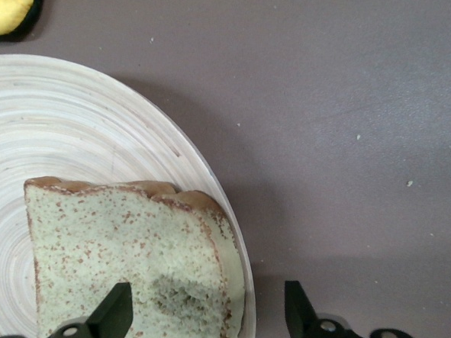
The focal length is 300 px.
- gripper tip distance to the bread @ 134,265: 44 millimeters.
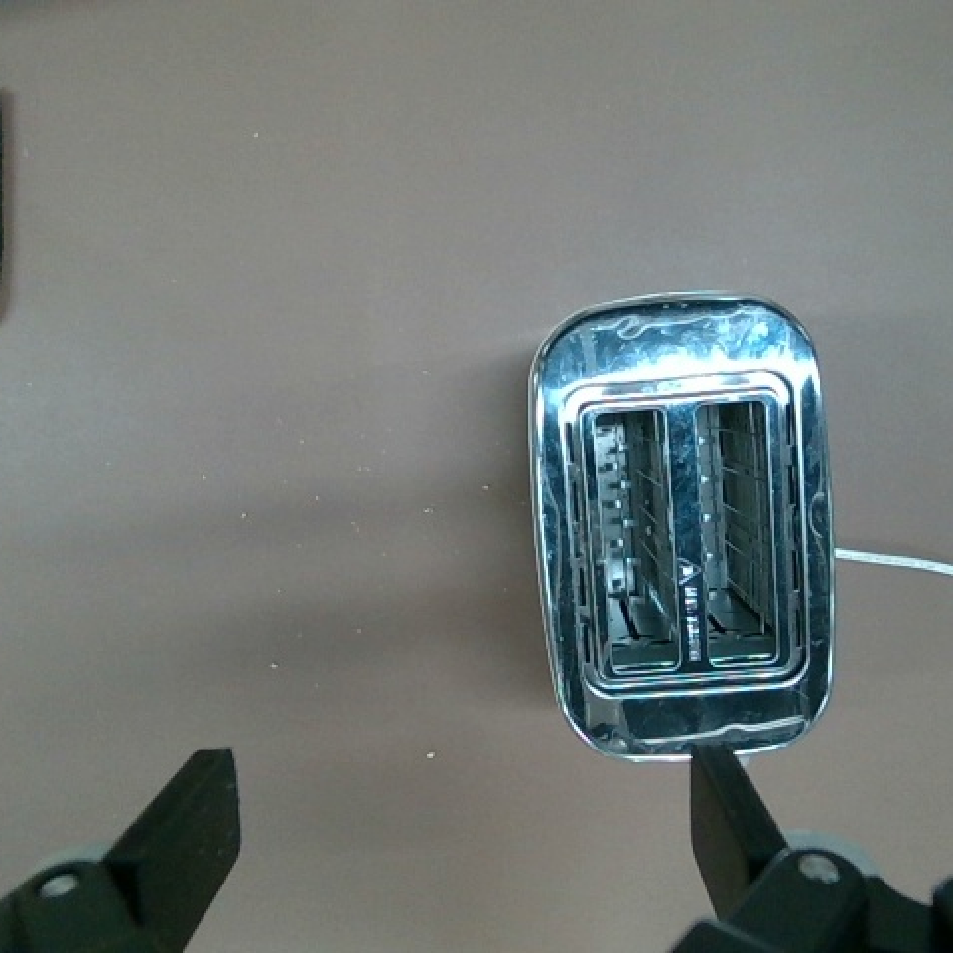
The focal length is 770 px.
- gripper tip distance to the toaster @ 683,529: 258 millimeters.
